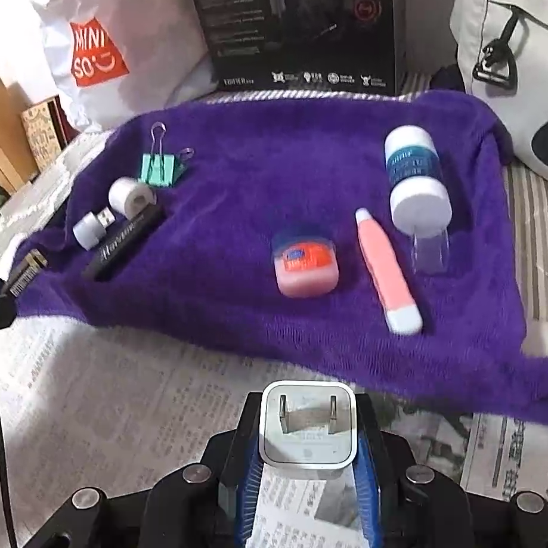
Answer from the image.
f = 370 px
In the photo, the white-capped blue bottle seen at (415, 183) appears, relative to the small pink jar seen at (306, 265), more to the right.
Along the camera's depth axis, the white-capped blue bottle seen at (415, 183) relative to the white plug adapter seen at (307, 430) is farther.
Pushing the white plug adapter seen at (307, 430) to the small pink jar seen at (306, 265) moves it, in depth from the camera, farther
In this photo, the way the white plug adapter seen at (307, 430) must go, left or right, to reach the white-capped blue bottle seen at (415, 183) is right.
Pushing the pink tube seen at (388, 269) to the white plug adapter seen at (307, 430) moves it, in depth from the camera, closer
Looking at the image, the white plug adapter seen at (307, 430) is positioned relative to the pink tube seen at (388, 269) in this vertical direction: down.
Looking at the image, the white-capped blue bottle seen at (415, 183) is positioned relative to the pink tube seen at (388, 269) in this vertical direction: up.
